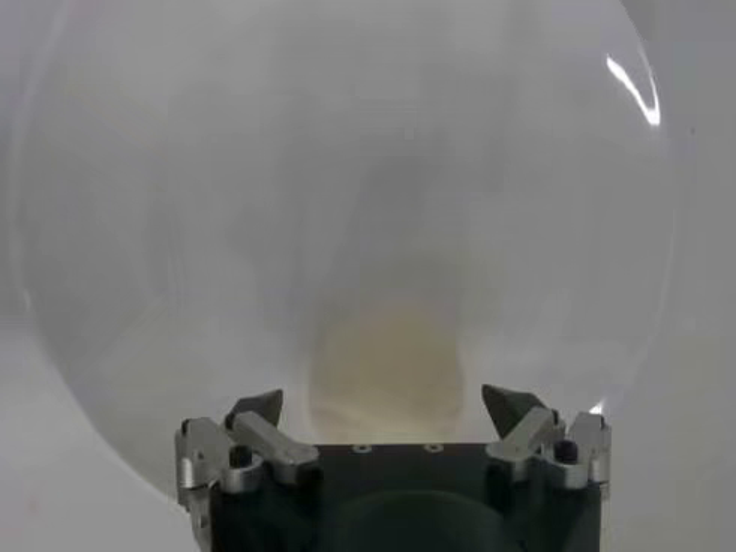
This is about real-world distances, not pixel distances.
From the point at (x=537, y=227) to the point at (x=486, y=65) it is 8.7 cm.
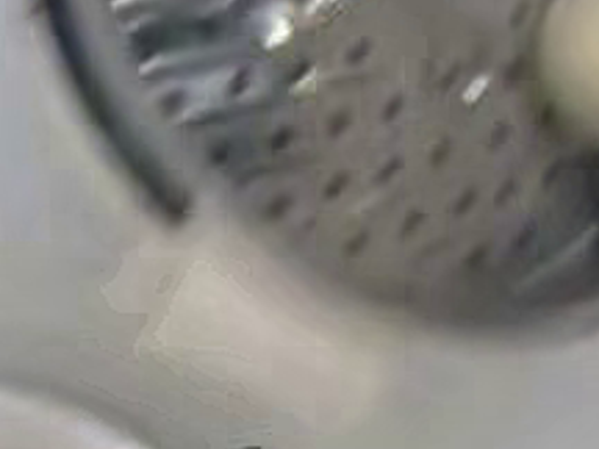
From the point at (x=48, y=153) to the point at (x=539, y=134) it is 23.3 cm.
